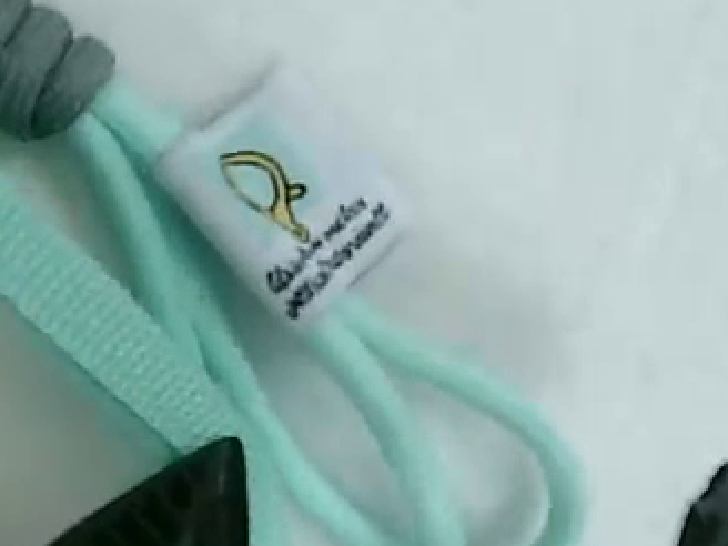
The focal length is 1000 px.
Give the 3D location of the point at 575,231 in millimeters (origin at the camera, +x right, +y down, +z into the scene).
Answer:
(33, -6, 159)

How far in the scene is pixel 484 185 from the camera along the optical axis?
15.5cm

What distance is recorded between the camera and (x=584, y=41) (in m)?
0.157

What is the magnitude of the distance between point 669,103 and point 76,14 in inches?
3.57

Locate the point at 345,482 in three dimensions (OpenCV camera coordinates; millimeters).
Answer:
(-3, 33, 155)

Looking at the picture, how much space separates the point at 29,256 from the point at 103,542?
0.042m

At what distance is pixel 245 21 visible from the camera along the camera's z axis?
0.147m

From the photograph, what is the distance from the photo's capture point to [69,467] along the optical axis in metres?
0.147

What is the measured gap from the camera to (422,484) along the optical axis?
0.152 m

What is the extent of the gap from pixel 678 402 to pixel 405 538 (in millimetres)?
48

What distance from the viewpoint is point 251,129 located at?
0.148 m

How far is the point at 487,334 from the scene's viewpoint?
15.8cm

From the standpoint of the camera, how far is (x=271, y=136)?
0.486 feet

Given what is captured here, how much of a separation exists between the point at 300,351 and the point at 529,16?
6.1 centimetres

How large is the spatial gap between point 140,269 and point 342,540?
52mm

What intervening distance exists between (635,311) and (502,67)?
4.4cm

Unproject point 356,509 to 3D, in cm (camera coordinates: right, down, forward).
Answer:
(-0.1, 3.7, 15.5)

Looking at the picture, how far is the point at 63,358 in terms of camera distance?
146 mm
